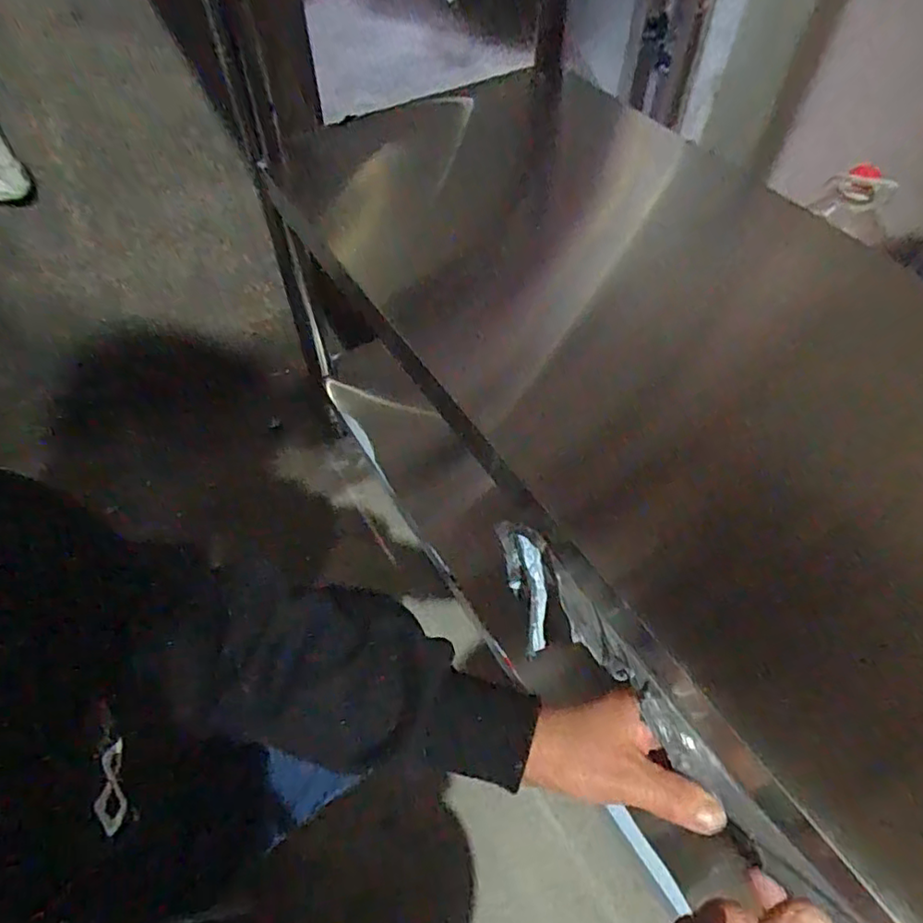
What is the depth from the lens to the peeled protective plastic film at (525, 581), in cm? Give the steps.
Edge pixels: (505, 522), (535, 656)
Actual size across the view ≈ 9.0 cm
Size in pixels = √((535 - 505)² + (656 - 522)²) = 137 px
Focal length ≈ 610 px
Distance from the camera = focal length × actual size / size in pixels = 610 × 9.0 / 137 = 40.1 cm
